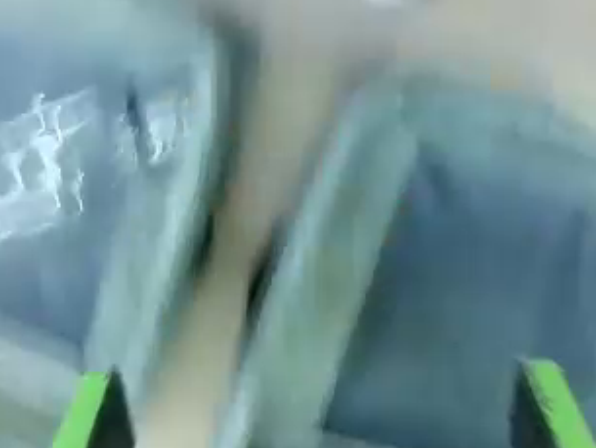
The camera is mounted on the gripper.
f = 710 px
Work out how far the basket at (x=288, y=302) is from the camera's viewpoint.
253mm

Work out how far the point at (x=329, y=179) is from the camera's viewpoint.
240mm

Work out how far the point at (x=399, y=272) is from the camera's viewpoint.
330mm

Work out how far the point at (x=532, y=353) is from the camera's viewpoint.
338mm

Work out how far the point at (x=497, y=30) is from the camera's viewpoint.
313mm

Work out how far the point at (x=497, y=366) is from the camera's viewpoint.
341mm

